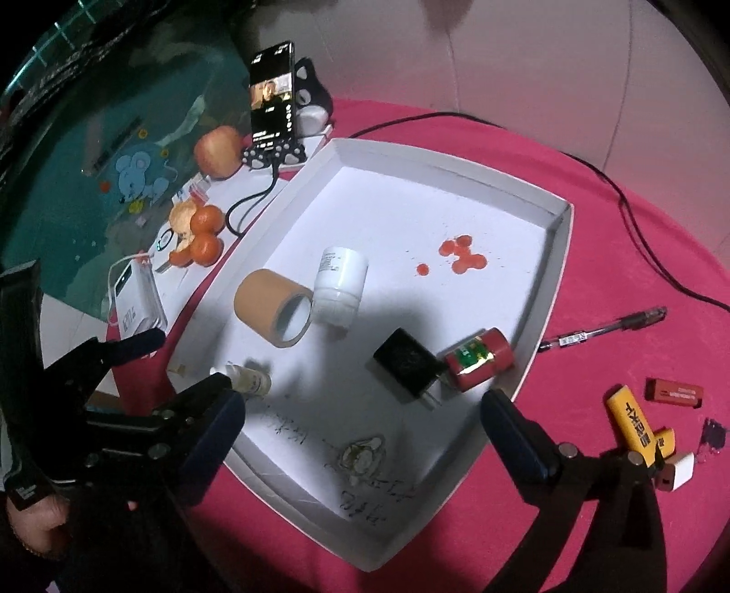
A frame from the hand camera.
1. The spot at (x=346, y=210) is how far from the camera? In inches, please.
10.8 inches
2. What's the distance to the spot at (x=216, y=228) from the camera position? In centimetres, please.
31.3 centimetres
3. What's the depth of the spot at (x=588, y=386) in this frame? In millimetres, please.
152 millimetres
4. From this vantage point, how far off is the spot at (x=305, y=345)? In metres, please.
0.230 metres
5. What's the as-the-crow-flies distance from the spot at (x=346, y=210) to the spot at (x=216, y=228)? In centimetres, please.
17.3 centimetres
